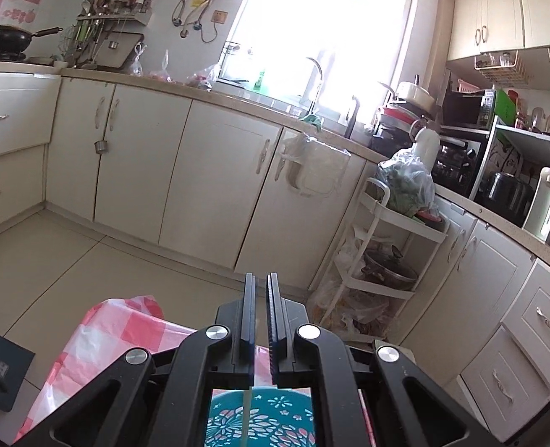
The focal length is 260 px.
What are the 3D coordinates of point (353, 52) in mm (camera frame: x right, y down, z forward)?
(525, -1087, 1346)

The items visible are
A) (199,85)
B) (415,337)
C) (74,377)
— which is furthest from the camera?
(199,85)

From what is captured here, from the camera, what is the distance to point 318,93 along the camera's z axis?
1.35m

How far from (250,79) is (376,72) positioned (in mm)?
831

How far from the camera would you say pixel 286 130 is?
3.087 feet

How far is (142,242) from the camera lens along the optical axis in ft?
3.64

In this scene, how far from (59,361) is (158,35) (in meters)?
1.70

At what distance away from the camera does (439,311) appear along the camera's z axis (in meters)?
0.81

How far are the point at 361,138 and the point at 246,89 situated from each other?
2.526 ft

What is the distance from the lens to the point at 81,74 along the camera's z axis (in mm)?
768

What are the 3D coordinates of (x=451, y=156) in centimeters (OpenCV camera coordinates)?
(97.1, -35.1, 113.3)

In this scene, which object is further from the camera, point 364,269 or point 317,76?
point 317,76

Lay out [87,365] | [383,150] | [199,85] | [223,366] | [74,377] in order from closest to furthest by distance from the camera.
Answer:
[223,366]
[74,377]
[87,365]
[199,85]
[383,150]

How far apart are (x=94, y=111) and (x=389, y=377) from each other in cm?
124.3

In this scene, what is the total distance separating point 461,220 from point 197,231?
1103 millimetres

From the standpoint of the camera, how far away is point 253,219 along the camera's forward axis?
3.507 ft

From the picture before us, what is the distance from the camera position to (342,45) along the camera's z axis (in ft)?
4.36

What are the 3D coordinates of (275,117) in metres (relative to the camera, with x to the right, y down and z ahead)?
(0.006, -0.402, 0.926)

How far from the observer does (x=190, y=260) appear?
1149mm

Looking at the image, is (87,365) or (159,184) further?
(159,184)

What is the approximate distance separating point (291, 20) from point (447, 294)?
5.530 ft

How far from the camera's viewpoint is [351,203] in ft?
3.48

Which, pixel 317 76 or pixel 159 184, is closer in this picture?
pixel 159 184
